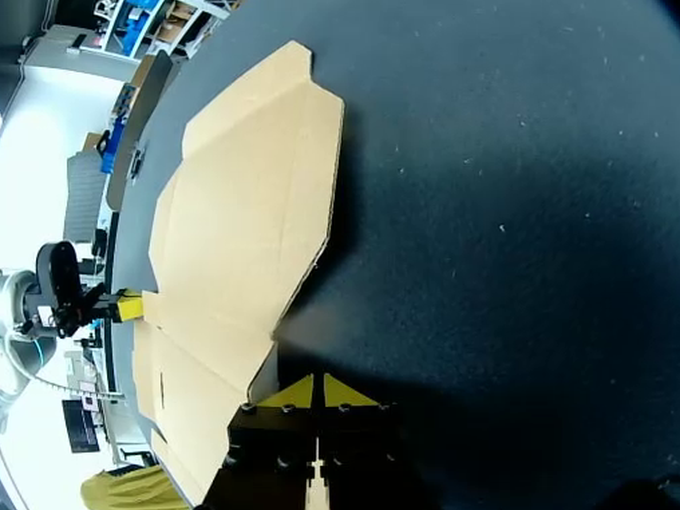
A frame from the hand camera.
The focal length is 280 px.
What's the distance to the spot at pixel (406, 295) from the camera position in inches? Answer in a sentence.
The depth of the spot at pixel (406, 295) is 3.5 inches.

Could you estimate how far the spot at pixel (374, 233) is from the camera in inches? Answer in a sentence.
Along the camera's viewing axis, the spot at pixel (374, 233) is 3.9 inches out.

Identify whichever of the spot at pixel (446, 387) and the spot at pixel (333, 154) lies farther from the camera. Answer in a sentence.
Between the spot at pixel (446, 387) and the spot at pixel (333, 154), the object deeper in the scene is the spot at pixel (333, 154).

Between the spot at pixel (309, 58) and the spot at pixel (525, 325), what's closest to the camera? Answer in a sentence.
Between the spot at pixel (309, 58) and the spot at pixel (525, 325), the one closer to the camera is the spot at pixel (525, 325).

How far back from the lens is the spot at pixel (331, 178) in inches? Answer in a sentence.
The spot at pixel (331, 178) lies at roughly 4.4 inches from the camera.

